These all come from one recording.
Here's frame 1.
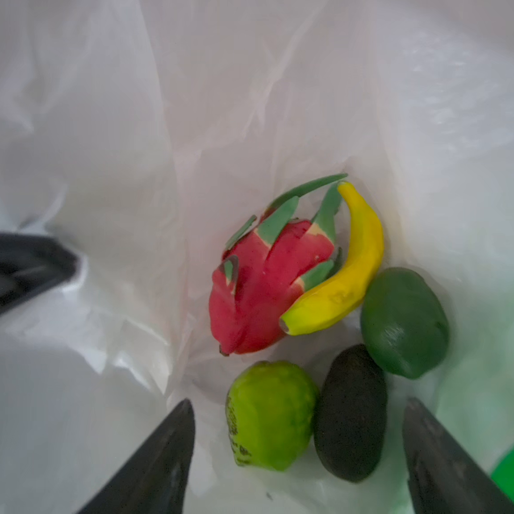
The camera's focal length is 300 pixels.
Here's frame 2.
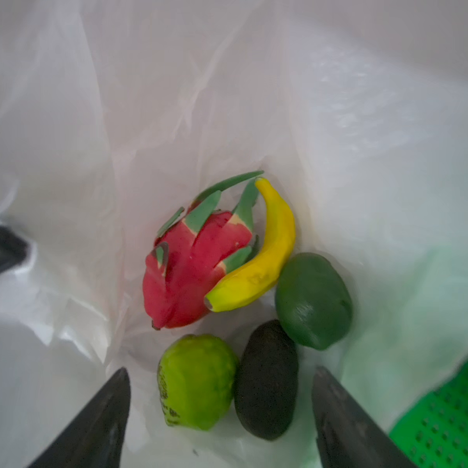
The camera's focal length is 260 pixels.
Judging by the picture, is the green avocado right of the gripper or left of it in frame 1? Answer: right
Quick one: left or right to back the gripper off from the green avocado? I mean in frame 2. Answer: left
